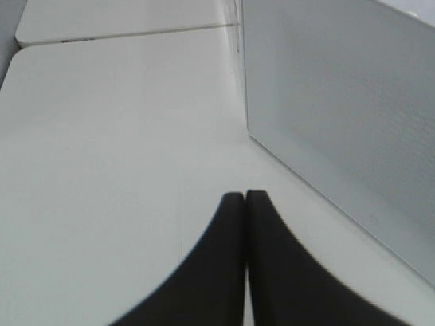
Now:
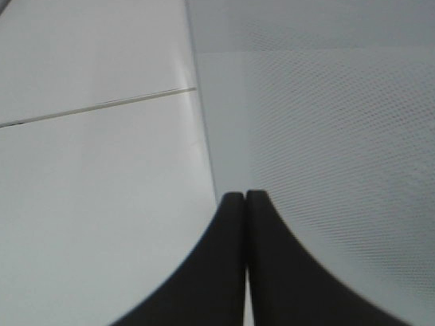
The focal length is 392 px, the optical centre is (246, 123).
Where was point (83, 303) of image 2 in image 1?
[152, 181]
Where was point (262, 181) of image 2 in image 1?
[282, 115]
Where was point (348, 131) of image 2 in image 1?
[341, 94]
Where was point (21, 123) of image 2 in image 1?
[90, 40]
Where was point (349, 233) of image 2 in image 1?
[335, 156]
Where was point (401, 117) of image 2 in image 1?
[371, 93]
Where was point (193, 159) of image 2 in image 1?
[229, 87]
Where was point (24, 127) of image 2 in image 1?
[93, 45]
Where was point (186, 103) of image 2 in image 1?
[225, 37]
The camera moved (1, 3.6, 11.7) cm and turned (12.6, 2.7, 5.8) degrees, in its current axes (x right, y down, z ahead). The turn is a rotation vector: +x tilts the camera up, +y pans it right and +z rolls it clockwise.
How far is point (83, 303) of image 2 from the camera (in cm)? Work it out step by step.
Match in image 1: (152, 181)
Lens distortion: small
Corrected for the turn = (152, 181) rotated by (-12.6, -2.7, -5.8) degrees = (137, 286)
Shift in x = 137 − 83 = 54 px
Pixels from centre = 137 − 246 = -109 px
Depth = (focal length × move right − pixels from centre × move ahead) / shift = (392 × 1 − (-109) × 11.7) / 54 = (392 − (-1275.3)) / 54 = 1667.3 / 54 = 30.9 cm
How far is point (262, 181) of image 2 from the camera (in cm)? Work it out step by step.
Match in image 1: (282, 115)
Lens distortion: small
Corrected for the turn = (282, 115) rotated by (-12.6, -2.7, -5.8) degrees = (267, 199)
Shift in y = 199 − 181 = 18 px
Pixels from centre = 199 − 123 = 76 px
Depth = (focal length × move down − pixels from centre × move ahead) / shift = (392 × 3.6 − 76 × 11.7) / 18 = (1411.2 − 889.2) / 18 = 522 / 18 = 29.0 cm
